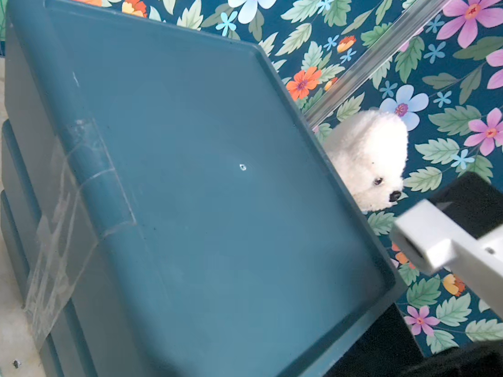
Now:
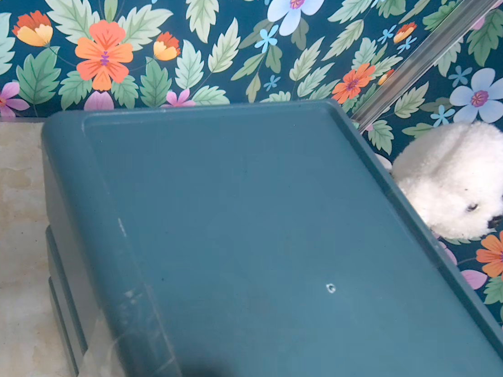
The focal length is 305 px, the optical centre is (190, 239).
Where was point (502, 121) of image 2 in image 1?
[416, 131]
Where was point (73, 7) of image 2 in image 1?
out of view
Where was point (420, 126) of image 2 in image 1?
hidden
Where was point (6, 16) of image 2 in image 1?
out of view
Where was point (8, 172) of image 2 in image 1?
out of view
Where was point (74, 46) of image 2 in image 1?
out of view
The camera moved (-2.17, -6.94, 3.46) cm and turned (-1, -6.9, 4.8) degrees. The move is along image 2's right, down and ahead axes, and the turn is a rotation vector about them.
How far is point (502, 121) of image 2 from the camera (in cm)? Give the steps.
In image 1: (416, 131)
Lens distortion: small, but non-square pixels can throw off triangulation
Estimated depth ≈ 52.5 cm
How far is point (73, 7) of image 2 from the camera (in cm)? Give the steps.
In image 1: out of view, so can't triangulate
Estimated depth ≈ 32.3 cm
